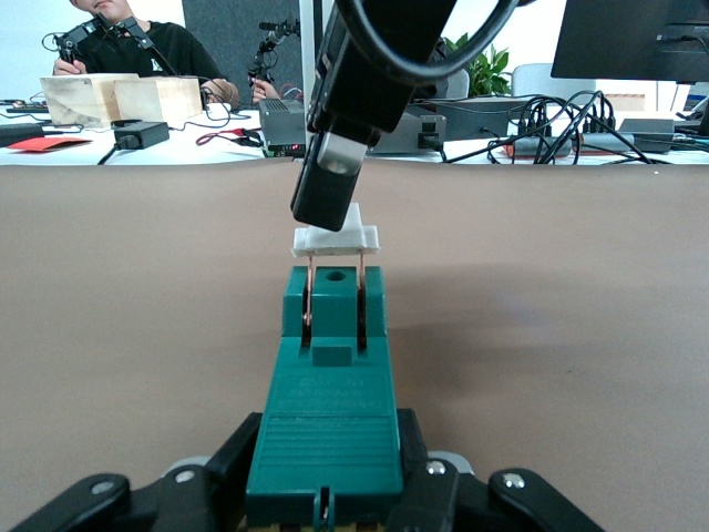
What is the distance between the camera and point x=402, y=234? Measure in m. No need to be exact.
0.35
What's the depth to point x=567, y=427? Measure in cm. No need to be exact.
17
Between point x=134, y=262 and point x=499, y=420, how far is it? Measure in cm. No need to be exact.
26
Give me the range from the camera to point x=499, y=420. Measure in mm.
170
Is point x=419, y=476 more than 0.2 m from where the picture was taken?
No
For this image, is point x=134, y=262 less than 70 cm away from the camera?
Yes
